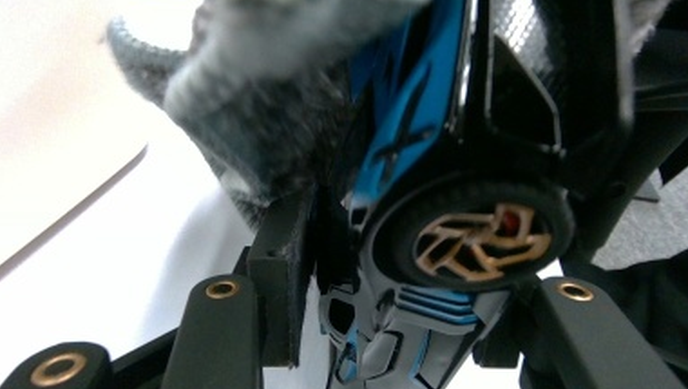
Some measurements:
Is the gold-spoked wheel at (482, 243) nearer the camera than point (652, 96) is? Yes.
